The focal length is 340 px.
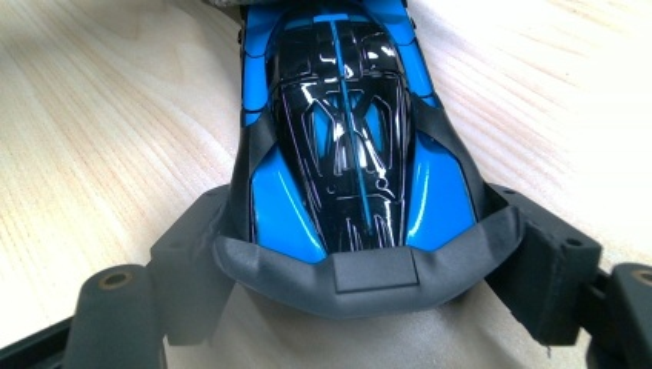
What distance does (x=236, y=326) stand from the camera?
9.4 cm

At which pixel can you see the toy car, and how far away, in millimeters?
(349, 146), 87 millimeters

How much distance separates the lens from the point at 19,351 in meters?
0.05

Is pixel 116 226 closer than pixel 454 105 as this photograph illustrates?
Yes

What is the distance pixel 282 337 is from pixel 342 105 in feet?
0.22

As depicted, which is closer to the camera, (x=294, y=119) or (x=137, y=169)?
(x=294, y=119)

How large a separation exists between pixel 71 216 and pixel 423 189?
0.375 ft

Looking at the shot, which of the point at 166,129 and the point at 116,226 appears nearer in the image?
the point at 116,226

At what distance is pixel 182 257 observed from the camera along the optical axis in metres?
0.06

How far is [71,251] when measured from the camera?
0.11 meters

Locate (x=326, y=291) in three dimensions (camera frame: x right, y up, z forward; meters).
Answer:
(0.000, -0.022, 0.067)

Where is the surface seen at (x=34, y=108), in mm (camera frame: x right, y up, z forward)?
(-121, 31, 138)

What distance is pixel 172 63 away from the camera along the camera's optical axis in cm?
15.0

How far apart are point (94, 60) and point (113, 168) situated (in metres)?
0.07

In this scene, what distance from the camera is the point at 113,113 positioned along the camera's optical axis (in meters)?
0.14

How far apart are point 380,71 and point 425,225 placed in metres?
0.05

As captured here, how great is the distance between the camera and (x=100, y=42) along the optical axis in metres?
0.16

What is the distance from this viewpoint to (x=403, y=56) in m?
0.11
